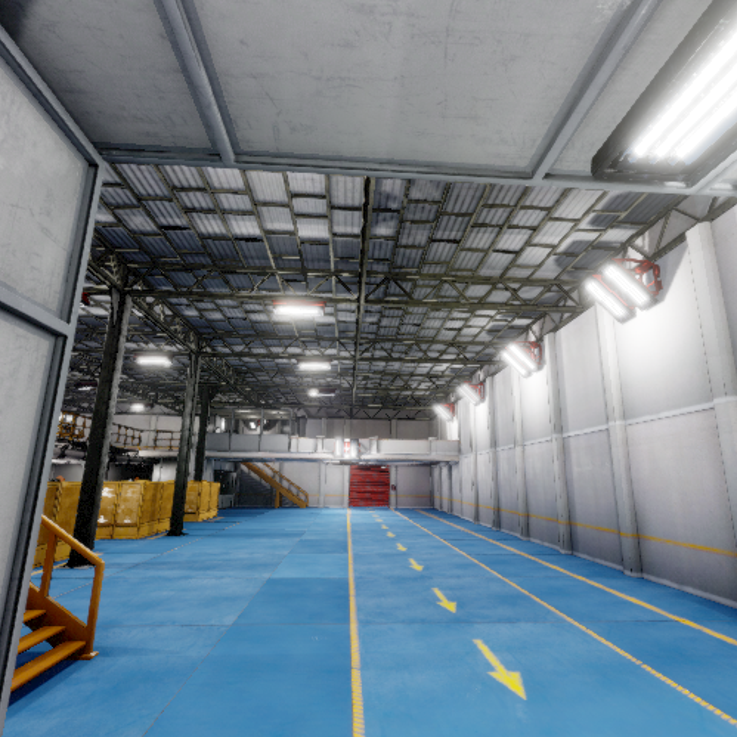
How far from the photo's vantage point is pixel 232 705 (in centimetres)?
527

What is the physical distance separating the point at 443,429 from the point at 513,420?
18180 millimetres

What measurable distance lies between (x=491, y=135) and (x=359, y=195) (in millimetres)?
9503

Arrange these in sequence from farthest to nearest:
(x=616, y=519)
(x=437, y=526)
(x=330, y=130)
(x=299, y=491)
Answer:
(x=299, y=491), (x=437, y=526), (x=616, y=519), (x=330, y=130)

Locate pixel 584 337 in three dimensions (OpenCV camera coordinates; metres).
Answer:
(7.29, -1.06, 15.70)

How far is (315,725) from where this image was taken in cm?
483

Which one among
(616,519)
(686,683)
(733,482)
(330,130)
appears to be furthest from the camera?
(616,519)

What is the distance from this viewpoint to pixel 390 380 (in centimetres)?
3292

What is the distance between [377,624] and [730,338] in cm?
898

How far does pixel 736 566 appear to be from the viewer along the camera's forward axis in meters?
9.33

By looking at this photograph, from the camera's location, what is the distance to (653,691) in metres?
5.58

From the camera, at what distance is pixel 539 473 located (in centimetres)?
1912

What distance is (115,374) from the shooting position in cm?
1460

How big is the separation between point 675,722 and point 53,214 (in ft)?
22.8

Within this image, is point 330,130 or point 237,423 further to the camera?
point 237,423

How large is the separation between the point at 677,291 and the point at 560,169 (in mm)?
10473

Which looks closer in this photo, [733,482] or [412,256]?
[733,482]

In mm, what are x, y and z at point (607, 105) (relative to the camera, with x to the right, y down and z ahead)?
(1224, -1344, 2351)

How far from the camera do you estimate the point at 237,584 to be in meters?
11.3

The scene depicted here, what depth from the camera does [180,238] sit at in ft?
45.7

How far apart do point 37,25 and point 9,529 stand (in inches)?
87.6

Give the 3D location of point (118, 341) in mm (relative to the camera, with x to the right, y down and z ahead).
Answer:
(-7632, -836, 14732)
